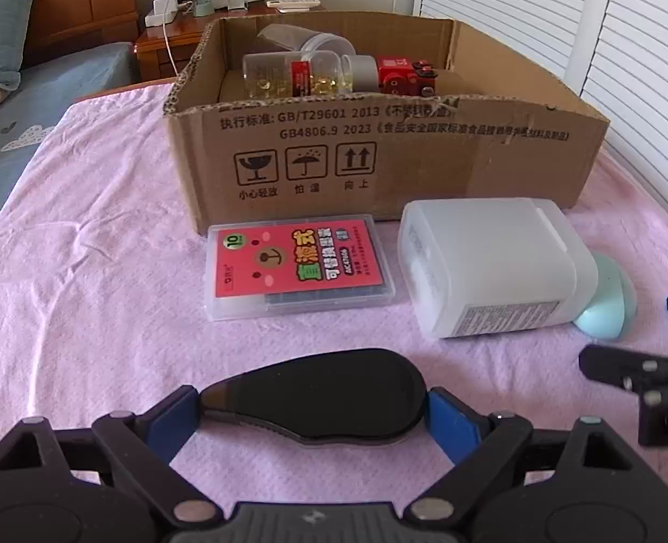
the pink cloth at pixel 73,279 distance from viewpoint	18.7 centimetres
point 97,353 distance to camera	16.0 centimetres
estimated 3D distance, the pink cloth at pixel 73,279 to point 89,39	96.9 centimetres
closer to camera (point 89,39 vs point 257,128)	point 257,128
point-to-point distance point 576,274–point 541,211	3.9 centimetres
